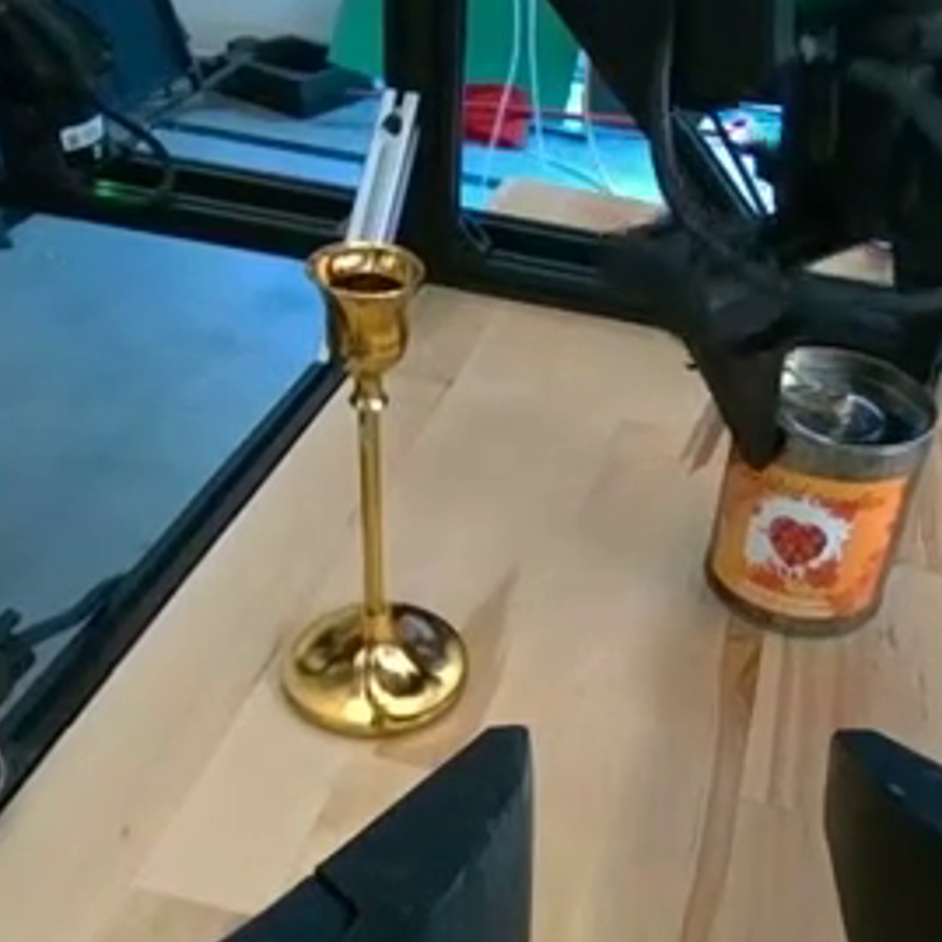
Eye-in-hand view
Question: How much is the width of the orange label?
Answer: 68 millimeters

